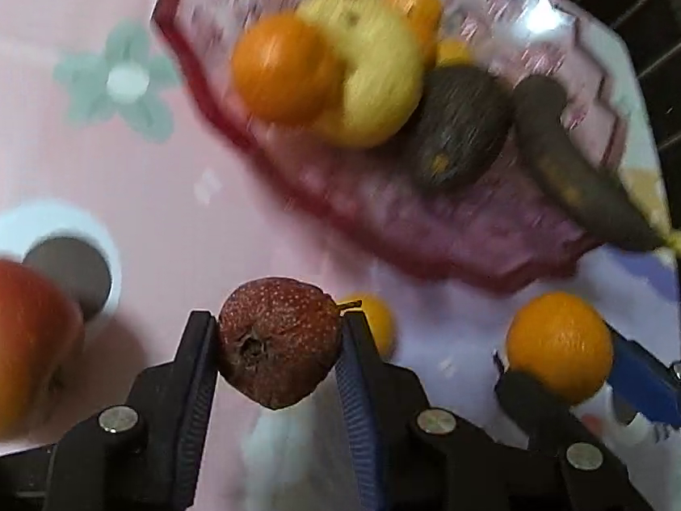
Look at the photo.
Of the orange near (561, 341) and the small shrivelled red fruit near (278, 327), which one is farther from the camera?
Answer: The orange sits farther back.
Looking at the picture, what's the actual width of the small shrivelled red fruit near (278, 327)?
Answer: roughly 1.0 in
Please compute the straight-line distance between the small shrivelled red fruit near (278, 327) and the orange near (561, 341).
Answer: About 3.5 in apart.
